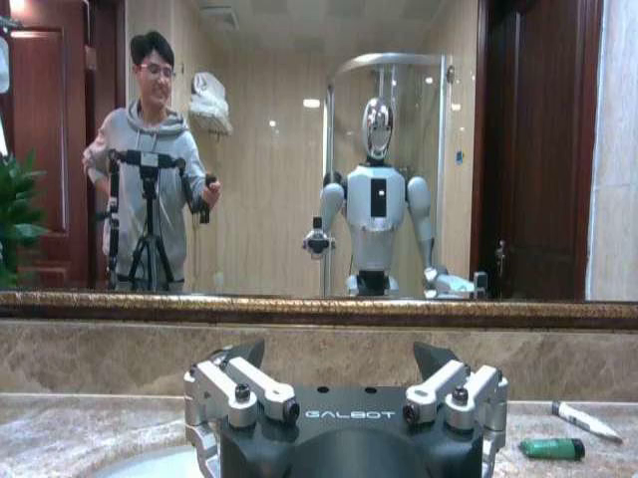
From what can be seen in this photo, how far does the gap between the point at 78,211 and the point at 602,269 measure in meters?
1.599

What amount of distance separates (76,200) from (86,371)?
0.849 meters

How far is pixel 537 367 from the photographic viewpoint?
0.573m

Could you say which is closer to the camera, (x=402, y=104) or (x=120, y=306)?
(x=120, y=306)

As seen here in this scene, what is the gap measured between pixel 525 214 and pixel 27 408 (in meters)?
1.330

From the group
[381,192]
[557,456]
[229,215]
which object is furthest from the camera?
[229,215]

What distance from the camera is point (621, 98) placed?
0.759 meters

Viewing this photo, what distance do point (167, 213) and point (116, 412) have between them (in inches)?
25.37

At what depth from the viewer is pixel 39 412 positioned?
1.585 ft

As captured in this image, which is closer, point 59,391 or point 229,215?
point 59,391

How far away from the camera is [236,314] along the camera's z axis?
54.7 cm

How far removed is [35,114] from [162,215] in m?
0.589

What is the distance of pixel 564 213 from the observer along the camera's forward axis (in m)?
0.946

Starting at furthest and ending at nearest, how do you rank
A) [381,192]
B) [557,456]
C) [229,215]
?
[229,215] → [381,192] → [557,456]

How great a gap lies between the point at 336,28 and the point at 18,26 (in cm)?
129.2

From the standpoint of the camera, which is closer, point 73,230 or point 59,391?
point 59,391

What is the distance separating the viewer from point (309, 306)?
553 millimetres

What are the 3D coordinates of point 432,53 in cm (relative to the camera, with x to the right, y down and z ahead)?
(55.9, -74.3, 169.5)

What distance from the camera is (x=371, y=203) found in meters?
1.039

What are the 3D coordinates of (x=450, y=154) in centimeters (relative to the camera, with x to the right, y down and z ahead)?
(57.4, -30.5, 149.3)

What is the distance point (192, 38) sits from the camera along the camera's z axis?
1.461 meters

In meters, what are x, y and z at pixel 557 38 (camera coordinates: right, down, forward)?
(0.712, -0.471, 0.997)

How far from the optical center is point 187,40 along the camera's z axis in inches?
55.25
